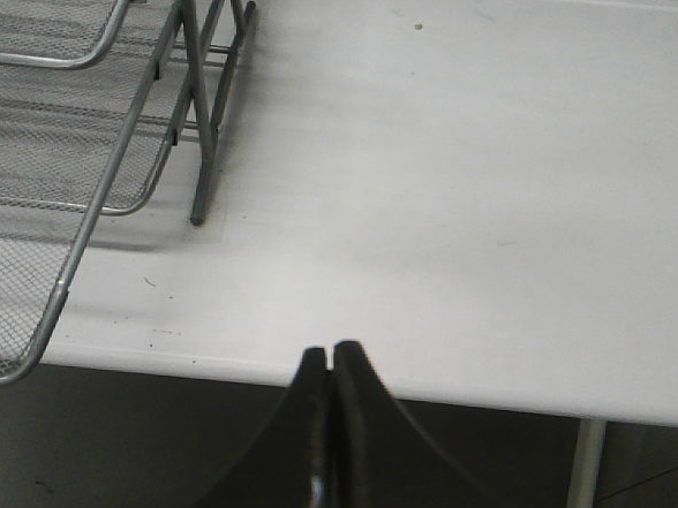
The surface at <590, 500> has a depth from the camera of 35.0 inches.
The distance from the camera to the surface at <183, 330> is 15.7 inches.
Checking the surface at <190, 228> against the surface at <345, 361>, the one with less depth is the surface at <345, 361>.
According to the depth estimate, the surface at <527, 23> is 23.7 inches from the camera.
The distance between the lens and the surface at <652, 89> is 22.0 inches.
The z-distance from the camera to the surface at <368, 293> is 16.6 inches.
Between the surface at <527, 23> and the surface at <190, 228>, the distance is 16.5 inches.
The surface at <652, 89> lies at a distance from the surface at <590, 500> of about 24.8 inches.
